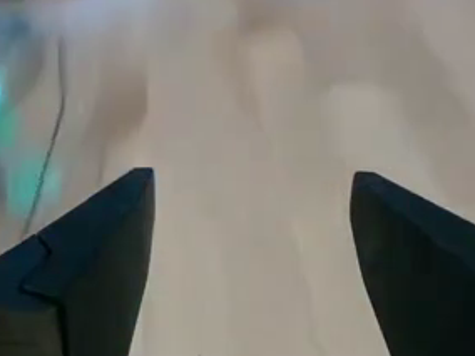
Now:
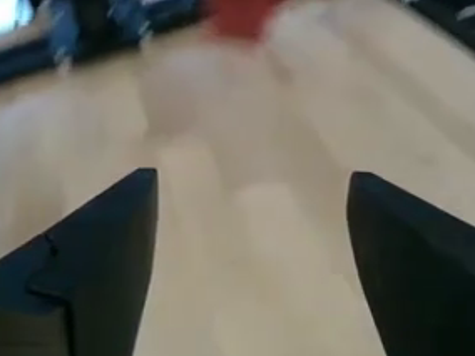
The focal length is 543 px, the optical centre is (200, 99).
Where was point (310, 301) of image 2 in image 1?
hidden
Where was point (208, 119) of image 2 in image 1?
[303, 16]
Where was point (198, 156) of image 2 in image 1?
[289, 53]
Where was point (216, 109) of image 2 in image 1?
[313, 6]
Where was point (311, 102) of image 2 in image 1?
[422, 5]
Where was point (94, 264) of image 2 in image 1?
on the gripper
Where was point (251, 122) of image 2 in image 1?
[351, 22]
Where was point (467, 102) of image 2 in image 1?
out of view
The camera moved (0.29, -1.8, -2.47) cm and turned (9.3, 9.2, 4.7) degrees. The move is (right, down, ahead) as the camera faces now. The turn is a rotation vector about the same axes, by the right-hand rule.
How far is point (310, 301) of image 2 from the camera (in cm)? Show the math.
Same point in image 1: hidden, so can't triangulate
Estimated depth ≈ 35.9 cm
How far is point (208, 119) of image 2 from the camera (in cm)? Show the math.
Same point in image 1: (303, 16)
Lens distortion: small
Corrected for the turn = (303, 16) rotated by (-9.3, -9.2, -4.7) degrees = (210, 101)
Shift in y = 101 - 119 = -18 px
Pixels from centre = 101 - 99 = 2 px
Depth = (focal length · move down - pixels from centre · move ahead) / shift = (543 · (-1.8) - 2 · (-2.47)) / (-18) = (-977.4 - (-4.94)) / (-18) = -972.46 / (-18) = 54.0 cm
